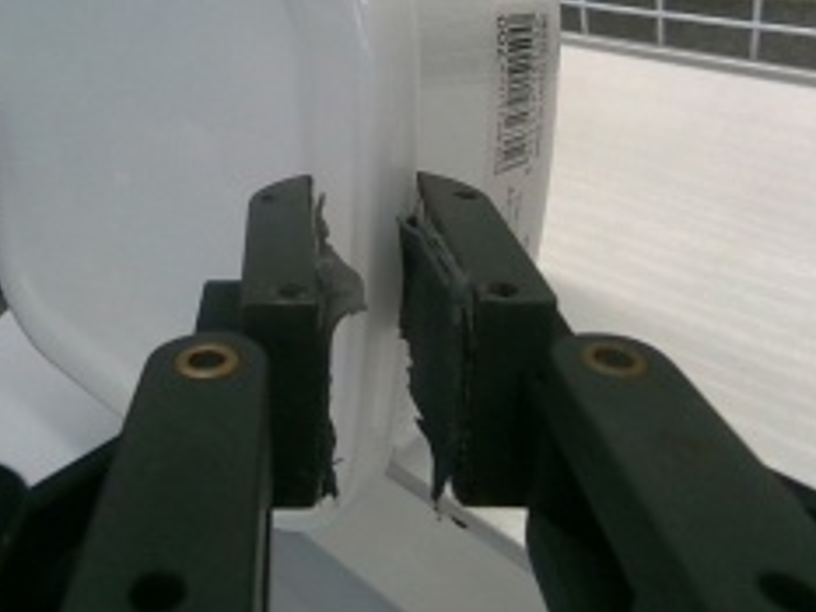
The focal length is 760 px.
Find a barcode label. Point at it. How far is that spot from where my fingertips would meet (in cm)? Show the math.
Where the fingertips would meet: pixel (356, 239), depth ~ 11.2 cm
Barcode label: pixel (523, 26), depth ~ 15.7 cm
Ahead = object depth - fingertip depth = 15.7 - 11.2 = 4.5 cm
Right of the fingertips ~ 3.8 cm
Down from the fingertips ~ -4.2 cm
Total distance = sqrt(ahead**2 + right**2 + down**2) = sqrt(4.5**2 + 3.8**2 + (-4.2)**2) = 7.2 cm
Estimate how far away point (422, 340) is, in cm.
9.2
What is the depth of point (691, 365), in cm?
16.3
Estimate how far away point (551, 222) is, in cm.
20.4
